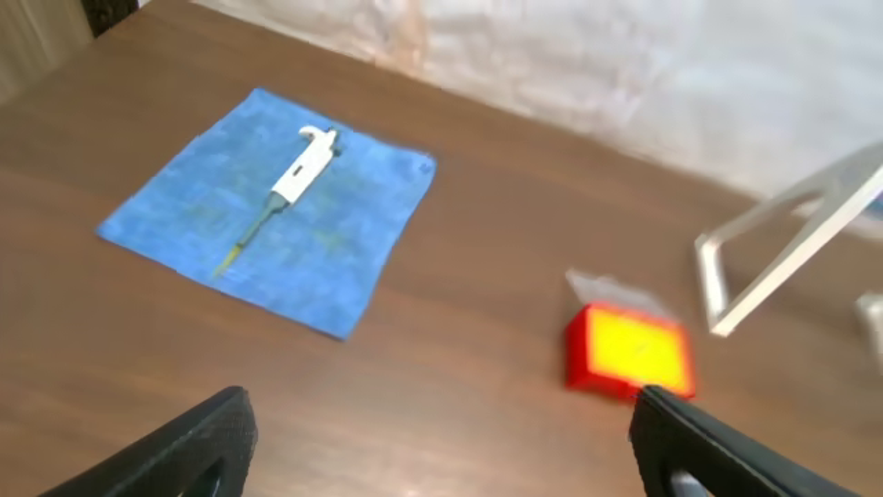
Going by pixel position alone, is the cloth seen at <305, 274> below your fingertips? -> no
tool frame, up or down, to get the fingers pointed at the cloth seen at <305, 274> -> down
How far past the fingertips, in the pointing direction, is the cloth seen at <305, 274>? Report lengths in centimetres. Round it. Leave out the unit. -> 36
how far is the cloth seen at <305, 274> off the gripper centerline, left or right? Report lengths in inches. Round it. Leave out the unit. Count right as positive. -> -7
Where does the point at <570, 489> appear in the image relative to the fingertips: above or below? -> below
